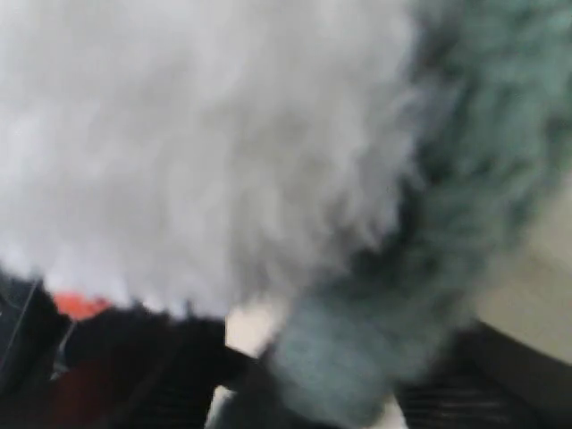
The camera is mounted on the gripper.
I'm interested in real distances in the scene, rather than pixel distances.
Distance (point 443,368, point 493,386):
14 mm
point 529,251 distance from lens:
143 mm
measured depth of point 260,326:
237 mm
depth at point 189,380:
82 mm
